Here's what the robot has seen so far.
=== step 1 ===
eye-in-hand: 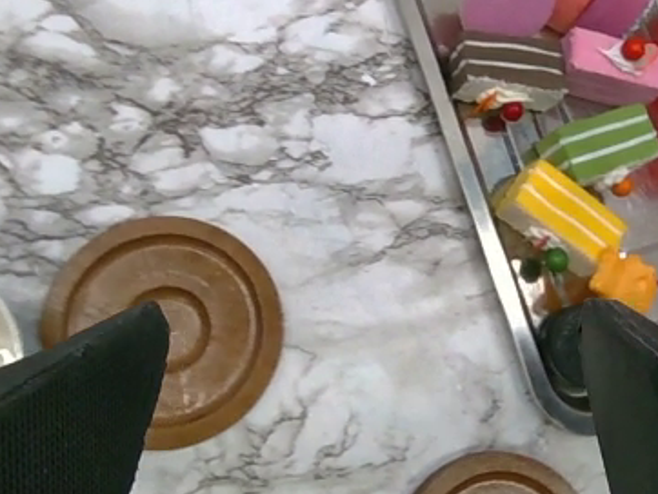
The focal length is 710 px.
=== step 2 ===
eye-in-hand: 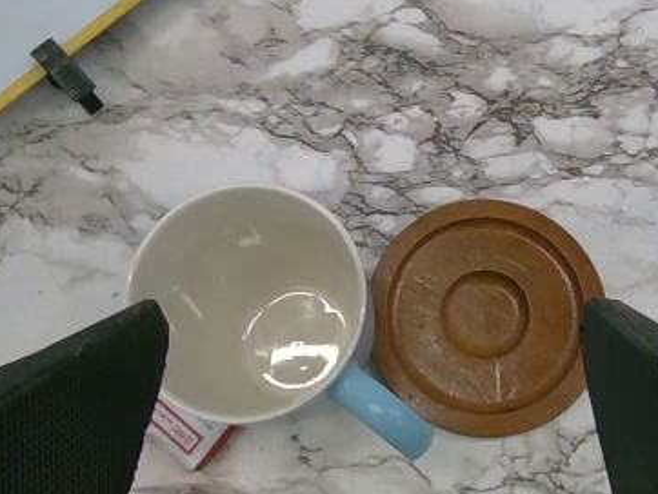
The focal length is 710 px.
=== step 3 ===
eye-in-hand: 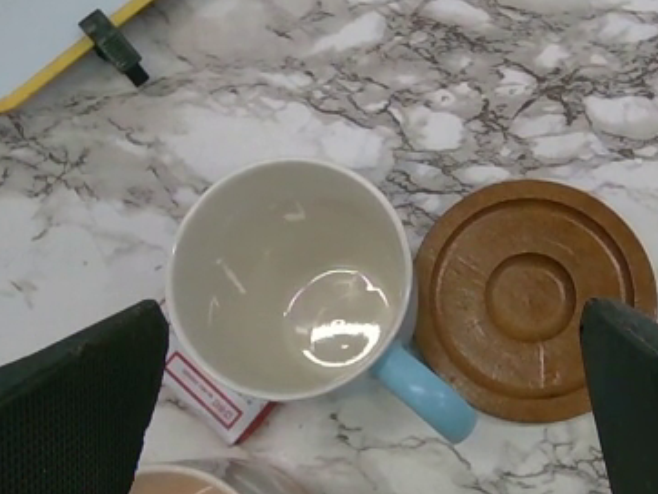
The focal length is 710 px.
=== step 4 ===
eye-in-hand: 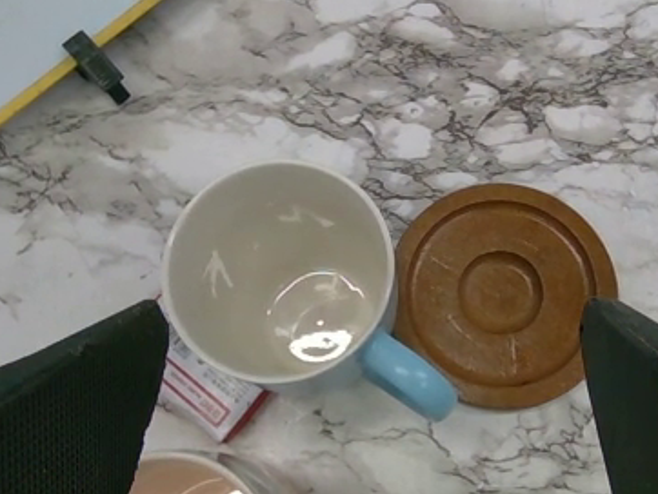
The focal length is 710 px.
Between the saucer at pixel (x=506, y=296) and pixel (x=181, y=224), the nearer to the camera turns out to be pixel (x=181, y=224).
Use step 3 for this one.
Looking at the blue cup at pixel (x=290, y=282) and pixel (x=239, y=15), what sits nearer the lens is the blue cup at pixel (x=290, y=282).
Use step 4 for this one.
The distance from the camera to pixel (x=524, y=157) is 14.2 inches.
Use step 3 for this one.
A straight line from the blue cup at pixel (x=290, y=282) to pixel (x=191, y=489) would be 3.9 inches long.
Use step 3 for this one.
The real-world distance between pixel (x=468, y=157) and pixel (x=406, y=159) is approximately 1.2 inches.
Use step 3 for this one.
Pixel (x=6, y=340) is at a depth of 14.3 inches.
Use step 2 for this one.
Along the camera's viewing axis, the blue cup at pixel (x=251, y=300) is 13.1 inches out.
